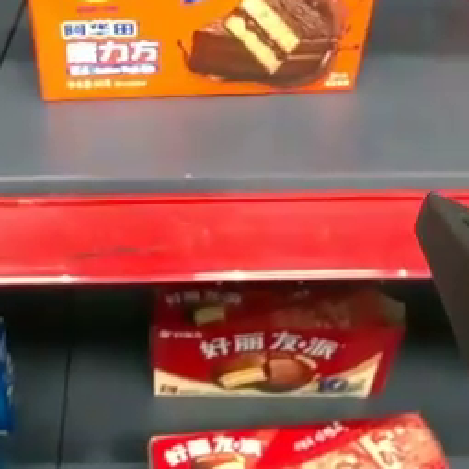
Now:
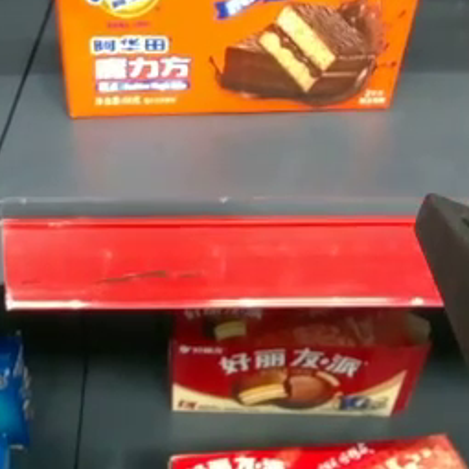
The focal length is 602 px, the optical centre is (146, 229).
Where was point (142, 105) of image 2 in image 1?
[113, 88]
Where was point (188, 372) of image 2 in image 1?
[169, 357]
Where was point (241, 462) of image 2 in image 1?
[220, 442]
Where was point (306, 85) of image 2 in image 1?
[272, 68]
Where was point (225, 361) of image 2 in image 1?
[205, 345]
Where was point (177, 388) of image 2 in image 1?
[159, 373]
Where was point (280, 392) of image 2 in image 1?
[260, 376]
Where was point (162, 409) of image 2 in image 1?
[145, 394]
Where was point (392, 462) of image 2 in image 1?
[366, 439]
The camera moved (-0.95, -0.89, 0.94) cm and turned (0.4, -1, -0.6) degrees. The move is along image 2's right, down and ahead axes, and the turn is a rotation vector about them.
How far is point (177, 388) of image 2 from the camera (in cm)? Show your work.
Same point in image 1: (159, 373)
Lens distortion: small
Without the rotation = (159, 373) rotated by (-0.4, 1, 0.6) degrees = (168, 378)
Shift in y = 378 - 388 = -10 px
Pixels from centre = 378 - 229 = 149 px
Depth = (focal length * move down - pixels from centre * move ahead) / shift = (602 * (-0.89) - 149 * 0.94) / (-10) = (-535.78 - 140.06) / (-10) = -675.84 / (-10) = 67.6 cm
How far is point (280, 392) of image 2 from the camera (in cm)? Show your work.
Same point in image 1: (260, 376)
Lens distortion: small
Without the rotation = (260, 376) rotated by (-0.4, 1, 0.6) degrees = (270, 382)
Shift in x = 270 - 280 = -10 px
Pixels from centre = 270 - 146 = 124 px
Depth = (focal length * move right - pixels from centre * move ahead) / shift = (602 * (-0.95) - 124 * 0.94) / (-10) = (-571.9 - 116.56) / (-10) = -688.46 / (-10) = 68.8 cm
